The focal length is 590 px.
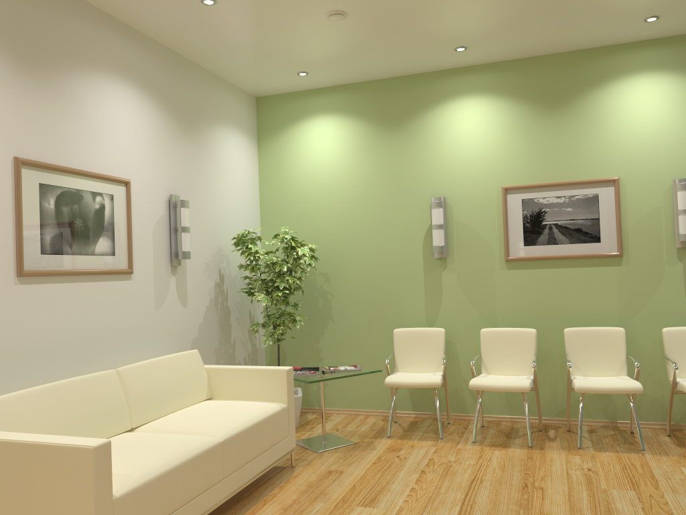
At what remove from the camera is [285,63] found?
213 inches

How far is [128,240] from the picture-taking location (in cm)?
434

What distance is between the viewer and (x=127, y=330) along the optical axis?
4308 millimetres

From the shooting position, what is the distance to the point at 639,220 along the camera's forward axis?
5.15 meters

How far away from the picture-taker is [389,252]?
19.3 ft

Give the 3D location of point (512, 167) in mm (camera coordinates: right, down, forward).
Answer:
(1569, -830, 5510)

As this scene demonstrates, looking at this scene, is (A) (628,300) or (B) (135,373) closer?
(B) (135,373)

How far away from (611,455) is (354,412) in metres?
2.44

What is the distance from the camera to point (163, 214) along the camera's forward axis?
4.77m

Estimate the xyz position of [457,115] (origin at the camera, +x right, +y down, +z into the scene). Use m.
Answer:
(1.10, -1.36, 5.68)

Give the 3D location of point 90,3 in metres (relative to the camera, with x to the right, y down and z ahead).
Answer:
(-1.74, -1.75, 4.10)

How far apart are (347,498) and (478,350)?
2303mm

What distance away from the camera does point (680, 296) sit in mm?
5046

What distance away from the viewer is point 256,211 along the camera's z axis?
630cm

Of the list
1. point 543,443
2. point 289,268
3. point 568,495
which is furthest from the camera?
point 289,268

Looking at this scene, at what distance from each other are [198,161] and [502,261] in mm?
2916

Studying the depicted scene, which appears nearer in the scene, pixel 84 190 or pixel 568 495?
pixel 568 495

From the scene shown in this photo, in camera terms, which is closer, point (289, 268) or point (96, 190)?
point (96, 190)

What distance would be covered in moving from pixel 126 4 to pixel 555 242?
399 cm

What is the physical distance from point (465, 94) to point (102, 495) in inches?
181

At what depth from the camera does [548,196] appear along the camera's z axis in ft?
17.7

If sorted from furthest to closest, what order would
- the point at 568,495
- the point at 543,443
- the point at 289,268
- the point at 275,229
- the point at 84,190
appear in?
the point at 275,229 > the point at 289,268 > the point at 543,443 > the point at 84,190 > the point at 568,495

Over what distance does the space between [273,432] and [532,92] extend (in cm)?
377
